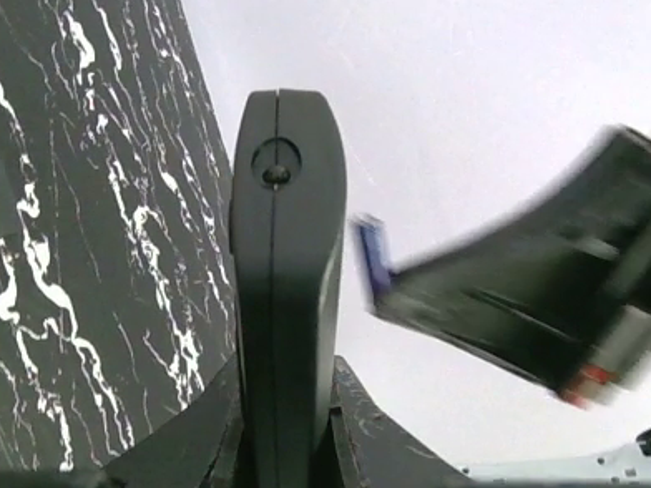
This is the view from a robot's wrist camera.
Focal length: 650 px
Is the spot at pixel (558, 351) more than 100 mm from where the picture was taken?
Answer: yep
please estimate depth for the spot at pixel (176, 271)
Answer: 556 mm
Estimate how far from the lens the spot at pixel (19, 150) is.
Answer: 390 mm
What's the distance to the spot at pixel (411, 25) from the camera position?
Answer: 769 mm
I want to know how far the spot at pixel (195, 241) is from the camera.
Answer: 608 mm
